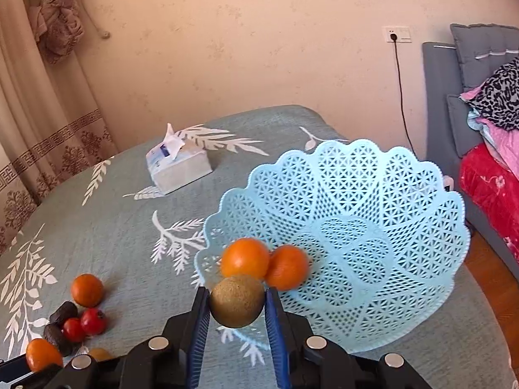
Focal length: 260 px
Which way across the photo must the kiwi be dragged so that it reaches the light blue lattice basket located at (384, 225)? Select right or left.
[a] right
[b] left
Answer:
a
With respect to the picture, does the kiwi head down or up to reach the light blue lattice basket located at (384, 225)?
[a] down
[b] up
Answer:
b
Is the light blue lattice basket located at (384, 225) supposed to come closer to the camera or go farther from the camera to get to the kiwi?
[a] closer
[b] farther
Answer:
a
